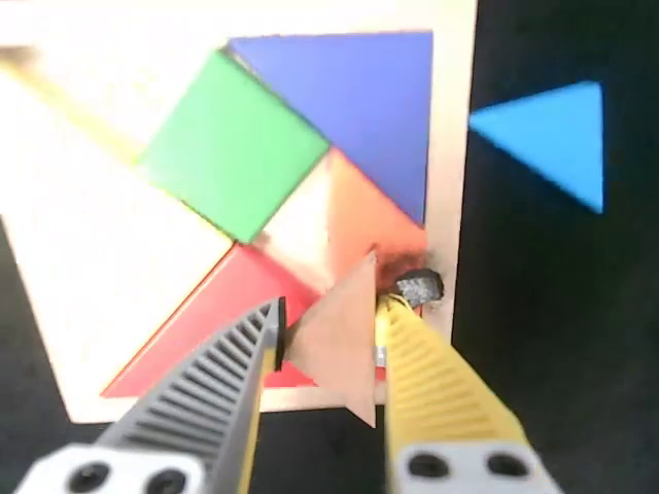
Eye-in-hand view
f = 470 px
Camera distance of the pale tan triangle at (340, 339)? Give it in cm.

It's about 10.8 centimeters away.

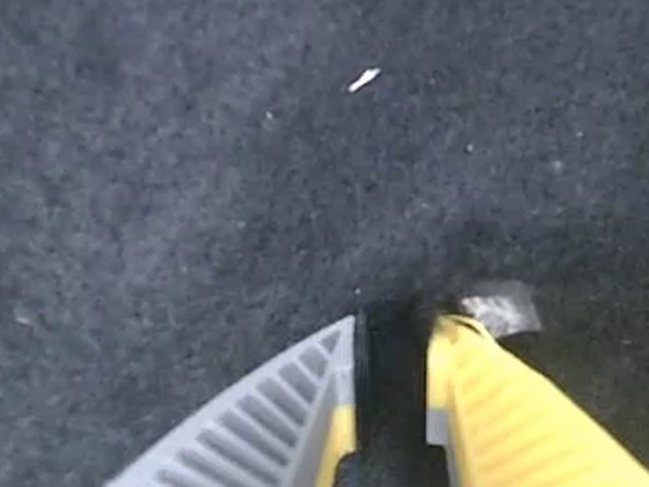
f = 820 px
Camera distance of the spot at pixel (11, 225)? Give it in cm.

It's about 12.3 centimeters away.

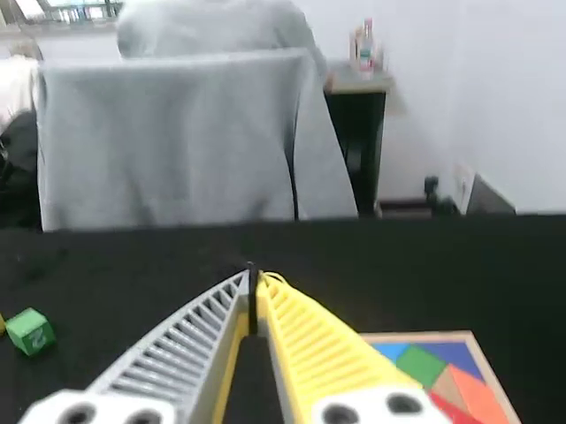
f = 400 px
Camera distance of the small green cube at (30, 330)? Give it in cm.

It's about 42.8 centimeters away.

